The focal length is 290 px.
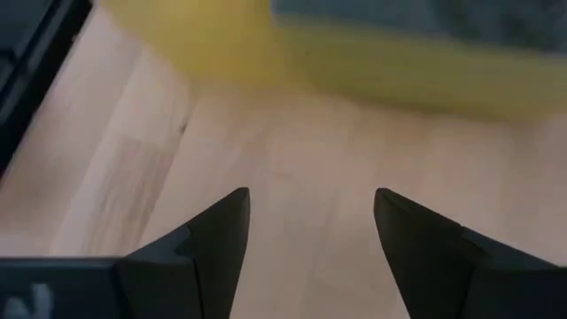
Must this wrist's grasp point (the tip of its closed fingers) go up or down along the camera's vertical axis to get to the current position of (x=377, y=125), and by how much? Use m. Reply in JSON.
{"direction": "up", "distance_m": 0.039}

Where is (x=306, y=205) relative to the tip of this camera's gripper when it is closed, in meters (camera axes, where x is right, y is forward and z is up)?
(0.003, 0.053, -0.007)

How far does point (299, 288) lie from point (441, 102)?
13.5 centimetres

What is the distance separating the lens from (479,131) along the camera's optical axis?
17.3cm

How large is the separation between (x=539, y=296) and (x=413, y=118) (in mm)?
144

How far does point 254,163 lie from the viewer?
0.551 ft

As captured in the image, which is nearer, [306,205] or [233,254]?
[233,254]

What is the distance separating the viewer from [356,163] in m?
0.17

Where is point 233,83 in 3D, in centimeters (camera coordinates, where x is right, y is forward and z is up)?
(-3.1, 18.1, 4.8)

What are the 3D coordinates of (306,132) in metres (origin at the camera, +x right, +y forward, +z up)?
(0.014, 0.172, 0.016)

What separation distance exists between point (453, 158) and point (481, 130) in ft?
0.09

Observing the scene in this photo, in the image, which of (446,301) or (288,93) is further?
(288,93)

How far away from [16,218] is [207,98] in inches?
4.98

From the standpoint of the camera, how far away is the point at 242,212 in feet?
0.31

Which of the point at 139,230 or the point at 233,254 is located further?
the point at 139,230

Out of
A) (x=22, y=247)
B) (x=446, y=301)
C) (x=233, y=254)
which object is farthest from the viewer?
(x=22, y=247)

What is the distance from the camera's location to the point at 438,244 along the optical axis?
67 mm

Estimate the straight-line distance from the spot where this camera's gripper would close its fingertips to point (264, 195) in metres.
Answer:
0.06

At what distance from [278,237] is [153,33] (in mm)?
149

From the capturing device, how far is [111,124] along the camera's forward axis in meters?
0.17

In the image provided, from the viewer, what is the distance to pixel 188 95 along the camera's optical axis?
0.586 ft

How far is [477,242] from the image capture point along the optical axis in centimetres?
6.6

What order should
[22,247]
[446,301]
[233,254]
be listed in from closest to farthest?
[446,301]
[233,254]
[22,247]

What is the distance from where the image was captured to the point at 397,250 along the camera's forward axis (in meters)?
0.09

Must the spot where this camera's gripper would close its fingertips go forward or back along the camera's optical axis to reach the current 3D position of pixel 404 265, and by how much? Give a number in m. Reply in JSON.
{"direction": "back", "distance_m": 0.026}

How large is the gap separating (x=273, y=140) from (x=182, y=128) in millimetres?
56

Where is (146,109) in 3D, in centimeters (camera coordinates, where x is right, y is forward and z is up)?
(-8.4, 17.6, 3.1)
